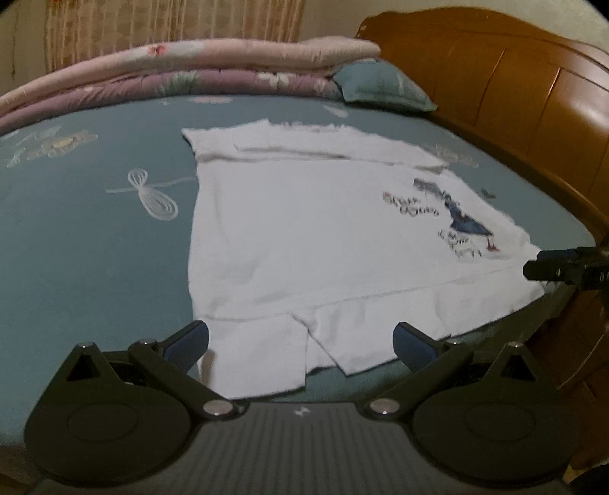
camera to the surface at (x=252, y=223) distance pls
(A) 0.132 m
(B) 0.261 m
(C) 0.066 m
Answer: B
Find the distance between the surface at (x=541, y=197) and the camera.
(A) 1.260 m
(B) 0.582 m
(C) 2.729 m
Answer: B
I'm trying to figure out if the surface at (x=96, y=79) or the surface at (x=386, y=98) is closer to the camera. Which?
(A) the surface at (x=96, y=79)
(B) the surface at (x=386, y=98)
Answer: A
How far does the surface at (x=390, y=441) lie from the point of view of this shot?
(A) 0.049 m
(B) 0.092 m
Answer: A
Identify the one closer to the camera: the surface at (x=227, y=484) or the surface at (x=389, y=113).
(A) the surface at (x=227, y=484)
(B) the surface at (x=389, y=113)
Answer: A
